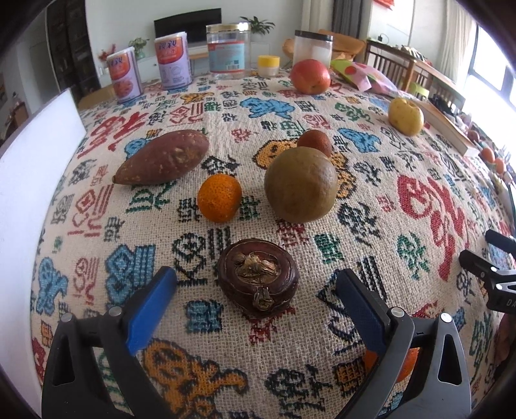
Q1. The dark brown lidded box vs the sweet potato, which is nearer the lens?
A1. dark brown lidded box

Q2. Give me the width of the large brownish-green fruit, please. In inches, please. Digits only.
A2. 1.8

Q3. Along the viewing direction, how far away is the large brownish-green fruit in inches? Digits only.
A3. 4.3

